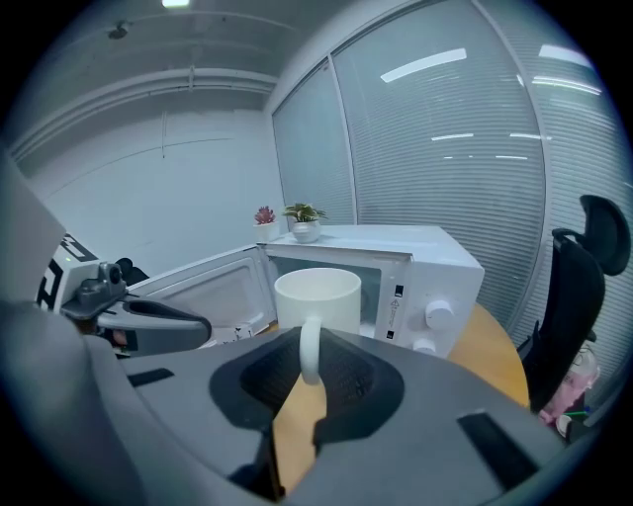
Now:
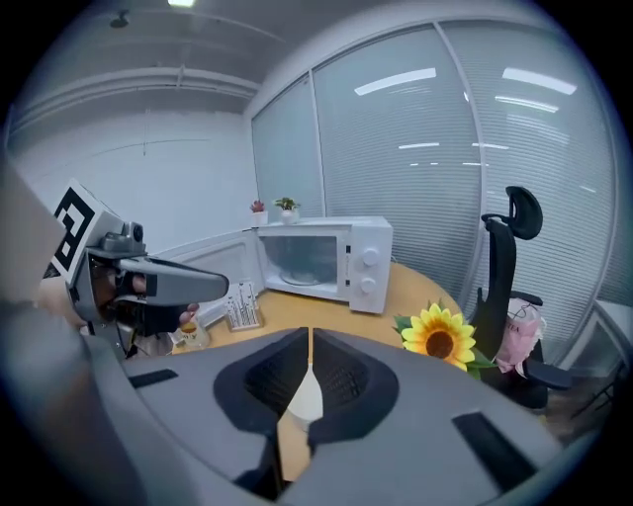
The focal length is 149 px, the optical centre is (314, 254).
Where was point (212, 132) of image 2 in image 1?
[231, 132]
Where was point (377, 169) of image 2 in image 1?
[418, 162]
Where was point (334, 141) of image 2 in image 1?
[364, 131]
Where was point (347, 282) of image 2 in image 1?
[390, 333]
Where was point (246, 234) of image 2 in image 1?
[250, 254]
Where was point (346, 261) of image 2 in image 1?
[393, 306]
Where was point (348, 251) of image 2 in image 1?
[399, 293]
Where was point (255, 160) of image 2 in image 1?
[278, 158]
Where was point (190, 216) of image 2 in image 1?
[211, 218]
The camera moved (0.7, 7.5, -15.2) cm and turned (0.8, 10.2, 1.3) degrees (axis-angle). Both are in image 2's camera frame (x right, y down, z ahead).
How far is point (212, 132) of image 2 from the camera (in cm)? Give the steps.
Same point in image 1: (231, 132)
Lens distortion: too large to triangulate
Depth: about 143.4 cm
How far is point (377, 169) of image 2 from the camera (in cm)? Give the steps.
Same point in image 1: (418, 162)
Lens distortion: too large to triangulate
Depth: about 89.0 cm
